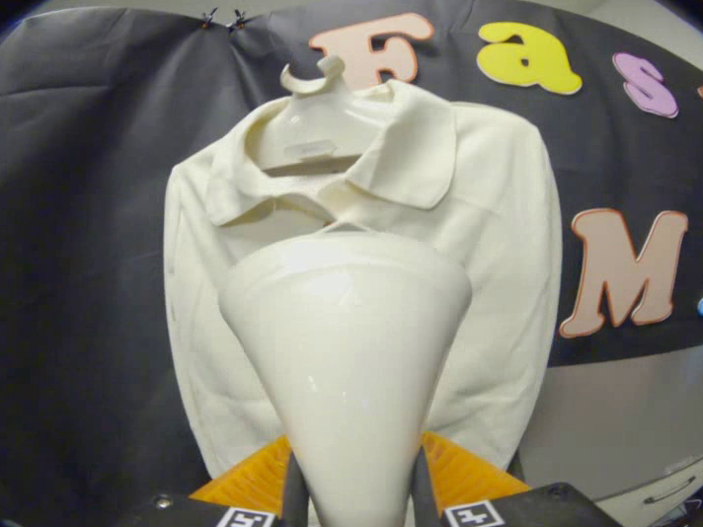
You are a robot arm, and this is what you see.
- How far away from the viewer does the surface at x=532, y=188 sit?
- Approx. 0.251 meters.
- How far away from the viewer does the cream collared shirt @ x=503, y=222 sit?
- Approx. 0.253 meters.
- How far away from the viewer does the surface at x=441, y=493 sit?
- Approx. 0.068 meters.
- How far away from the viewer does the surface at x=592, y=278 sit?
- Approx. 0.529 meters.
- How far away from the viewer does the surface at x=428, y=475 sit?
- Approx. 0.081 meters.
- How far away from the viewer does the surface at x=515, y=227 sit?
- Approx. 0.252 meters.
